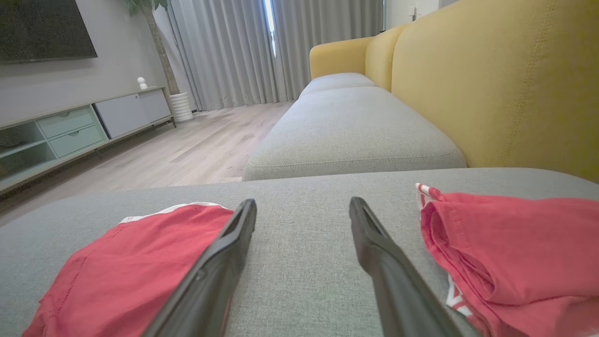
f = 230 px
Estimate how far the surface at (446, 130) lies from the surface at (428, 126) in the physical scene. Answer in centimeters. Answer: I get 6.8 centimeters.
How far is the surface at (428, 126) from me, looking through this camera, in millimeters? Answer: 633 millimeters, roughly.
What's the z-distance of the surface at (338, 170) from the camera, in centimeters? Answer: Depth: 54.7 centimeters.
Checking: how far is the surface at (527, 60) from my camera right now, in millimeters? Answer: It's 385 millimeters away.
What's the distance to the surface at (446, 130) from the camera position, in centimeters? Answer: It's 65.4 centimeters away.
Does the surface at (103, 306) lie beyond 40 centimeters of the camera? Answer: no
